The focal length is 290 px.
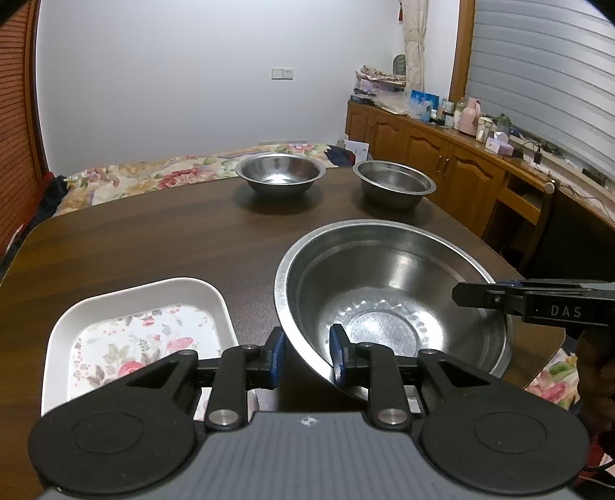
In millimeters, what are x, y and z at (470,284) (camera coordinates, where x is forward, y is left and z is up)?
(187, -117, -13)

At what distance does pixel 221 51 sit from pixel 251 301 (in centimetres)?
210.0

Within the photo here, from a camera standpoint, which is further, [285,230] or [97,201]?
[97,201]

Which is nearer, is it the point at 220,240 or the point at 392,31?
the point at 220,240

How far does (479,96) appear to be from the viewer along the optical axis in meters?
1.41

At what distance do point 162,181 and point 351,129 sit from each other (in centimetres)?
167.0

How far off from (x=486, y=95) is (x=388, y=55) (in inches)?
40.36

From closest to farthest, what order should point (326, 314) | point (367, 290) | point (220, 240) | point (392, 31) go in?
point (326, 314), point (367, 290), point (220, 240), point (392, 31)

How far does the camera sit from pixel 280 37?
159.7 centimetres

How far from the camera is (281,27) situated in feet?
5.08

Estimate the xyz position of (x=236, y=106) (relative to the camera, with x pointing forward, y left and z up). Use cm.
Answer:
(183.7, 55.3, 119.5)

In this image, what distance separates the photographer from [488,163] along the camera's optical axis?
3.621ft

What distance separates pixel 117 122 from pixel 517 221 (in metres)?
2.66

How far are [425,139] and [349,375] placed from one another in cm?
169.8

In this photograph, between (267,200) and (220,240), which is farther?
(267,200)

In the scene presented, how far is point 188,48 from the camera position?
141.3 cm

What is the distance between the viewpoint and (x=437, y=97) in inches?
63.51

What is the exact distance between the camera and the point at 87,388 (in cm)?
13.8

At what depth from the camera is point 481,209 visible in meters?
1.22

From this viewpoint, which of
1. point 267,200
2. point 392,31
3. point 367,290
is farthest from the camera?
point 392,31

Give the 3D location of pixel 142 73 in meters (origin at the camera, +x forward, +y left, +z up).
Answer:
(1.381, 1.177, 1.349)

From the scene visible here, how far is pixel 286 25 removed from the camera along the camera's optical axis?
154.5cm

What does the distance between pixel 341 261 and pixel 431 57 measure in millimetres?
2267
